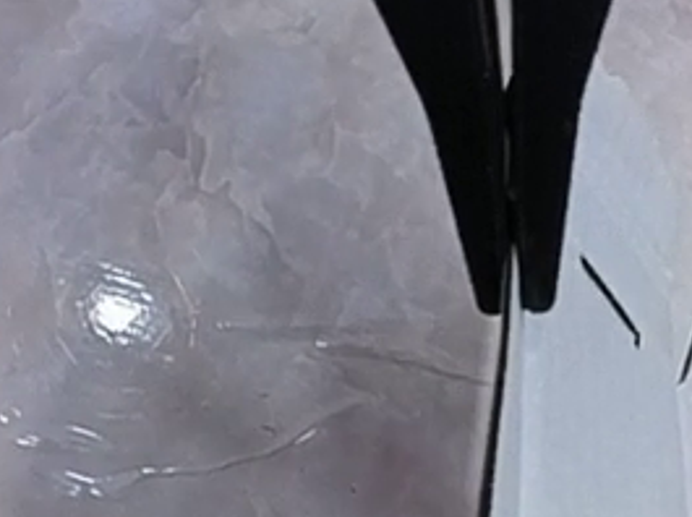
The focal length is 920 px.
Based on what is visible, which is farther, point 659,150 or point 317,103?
point 659,150

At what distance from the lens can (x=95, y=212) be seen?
289 mm

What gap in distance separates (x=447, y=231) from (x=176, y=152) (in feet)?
0.317

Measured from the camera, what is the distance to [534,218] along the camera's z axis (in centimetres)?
12.9

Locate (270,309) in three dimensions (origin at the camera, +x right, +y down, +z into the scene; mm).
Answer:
(-23, 16, 283)

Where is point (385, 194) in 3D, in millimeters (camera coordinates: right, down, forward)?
(13, -22, 318)

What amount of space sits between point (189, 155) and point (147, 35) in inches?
2.39

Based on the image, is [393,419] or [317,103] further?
[317,103]

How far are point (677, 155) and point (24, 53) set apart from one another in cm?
26.2

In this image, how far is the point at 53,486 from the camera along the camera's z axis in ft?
0.777

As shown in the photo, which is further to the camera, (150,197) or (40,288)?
(150,197)

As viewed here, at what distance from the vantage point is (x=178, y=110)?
1.051 ft

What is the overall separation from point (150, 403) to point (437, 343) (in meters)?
0.091

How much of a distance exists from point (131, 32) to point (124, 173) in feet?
0.223

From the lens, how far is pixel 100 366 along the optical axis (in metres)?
0.260

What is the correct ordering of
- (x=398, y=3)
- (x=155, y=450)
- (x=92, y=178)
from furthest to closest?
1. (x=92, y=178)
2. (x=155, y=450)
3. (x=398, y=3)

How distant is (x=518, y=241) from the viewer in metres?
0.132

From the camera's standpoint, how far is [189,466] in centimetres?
24.9

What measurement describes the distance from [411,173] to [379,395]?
0.089 m

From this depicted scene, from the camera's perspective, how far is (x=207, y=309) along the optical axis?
0.278 meters

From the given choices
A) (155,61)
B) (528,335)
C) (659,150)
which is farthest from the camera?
(659,150)

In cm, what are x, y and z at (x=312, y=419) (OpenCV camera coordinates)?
(-1.0, 4.6, 26.5)

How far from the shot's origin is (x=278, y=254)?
0.295 m
